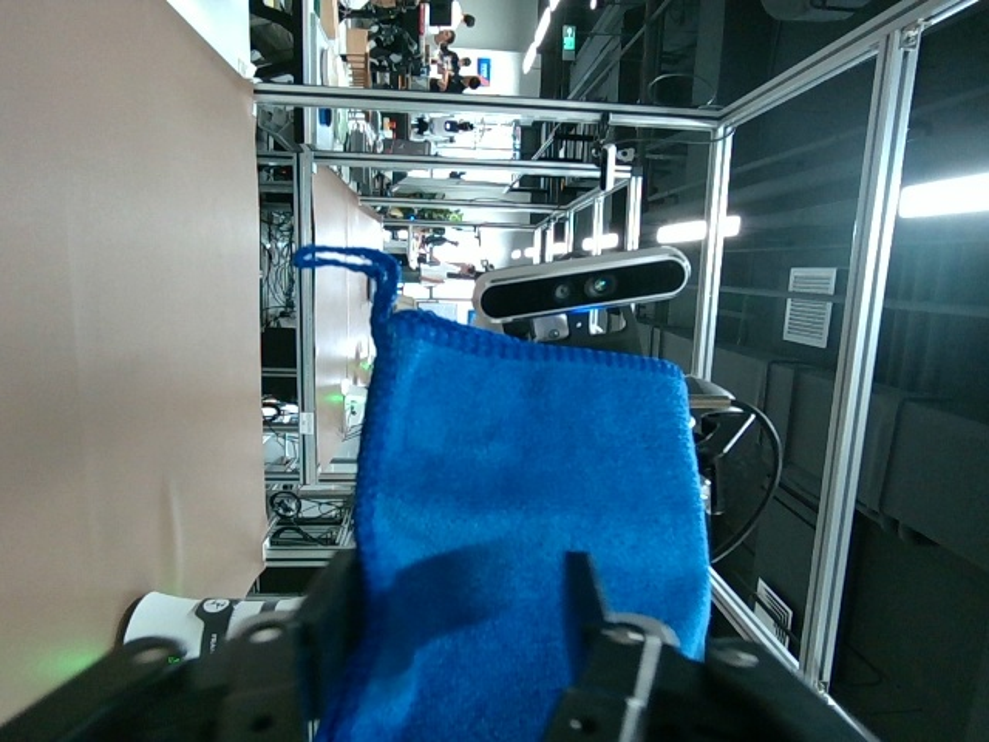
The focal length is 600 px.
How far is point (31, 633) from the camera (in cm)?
67.0
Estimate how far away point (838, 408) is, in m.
0.98
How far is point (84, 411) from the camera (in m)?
0.76
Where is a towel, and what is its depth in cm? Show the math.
Position in the image: (513, 455)
Opposite edges: (358, 497), (697, 480)
Span in the image = √((697 - 358)² + (497 - 480)²) = 339 px
Actual span ≈ 9.5 cm
Distance = focal length × actual span / span in the image = 600 × 9.5 / 339 = 16.8 cm
